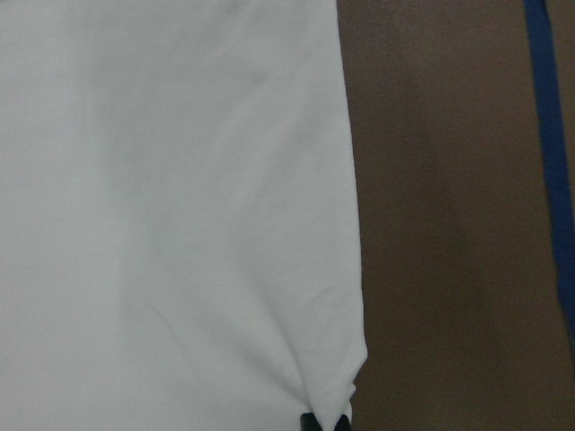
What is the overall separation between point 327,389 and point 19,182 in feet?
0.589

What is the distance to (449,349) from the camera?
186 mm

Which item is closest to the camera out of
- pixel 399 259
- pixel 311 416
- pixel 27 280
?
pixel 311 416

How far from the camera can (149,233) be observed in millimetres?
202

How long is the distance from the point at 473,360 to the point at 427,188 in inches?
3.13

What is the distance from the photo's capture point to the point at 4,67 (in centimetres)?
21.0

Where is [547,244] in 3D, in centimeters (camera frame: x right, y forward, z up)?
(11.2, 18.0, -1.3)

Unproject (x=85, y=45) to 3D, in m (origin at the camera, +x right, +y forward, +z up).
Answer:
(-0.099, 0.201, 0.082)

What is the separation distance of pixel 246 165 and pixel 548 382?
0.164 meters

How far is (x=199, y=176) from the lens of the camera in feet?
0.644

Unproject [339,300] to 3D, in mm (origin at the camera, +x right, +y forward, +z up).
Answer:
(22, 178, -37)

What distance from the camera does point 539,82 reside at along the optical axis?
0.179 m

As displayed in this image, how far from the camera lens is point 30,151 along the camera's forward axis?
8.19 inches

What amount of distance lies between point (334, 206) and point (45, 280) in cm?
15.0

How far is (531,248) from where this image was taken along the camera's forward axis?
0.593 feet

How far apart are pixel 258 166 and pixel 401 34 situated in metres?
0.088

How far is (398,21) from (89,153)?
0.159m

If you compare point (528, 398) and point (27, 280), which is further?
point (27, 280)

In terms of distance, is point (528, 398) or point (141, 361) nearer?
point (528, 398)

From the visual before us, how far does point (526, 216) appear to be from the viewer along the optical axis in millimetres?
181

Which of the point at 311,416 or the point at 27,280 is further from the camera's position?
the point at 27,280

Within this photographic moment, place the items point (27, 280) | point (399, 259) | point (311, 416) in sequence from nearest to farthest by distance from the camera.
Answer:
point (311, 416) < point (399, 259) < point (27, 280)

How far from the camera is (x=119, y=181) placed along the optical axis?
202mm
